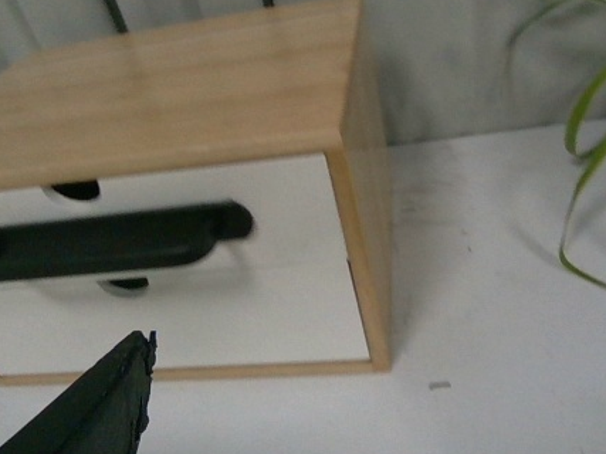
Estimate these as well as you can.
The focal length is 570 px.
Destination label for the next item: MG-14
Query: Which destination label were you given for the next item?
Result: MG-14
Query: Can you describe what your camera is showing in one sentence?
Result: A wooden box-like cabinet with a white front and a long black bar across it sits on a pale surface, with some thin green leaves at the right and a dark, pointed shape at the lower left.
Query: Report the depth value at the handle at (108, 241). (Unit: cm)
Result: 33.0 centimeters, roughly.
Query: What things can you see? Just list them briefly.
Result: Wooden cabinet, black bar, green leaves, pale surface, dark pointed shape
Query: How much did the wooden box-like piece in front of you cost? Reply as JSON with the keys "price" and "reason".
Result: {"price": null, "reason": "The photo doesn't show what it cost, so I can't tell."}
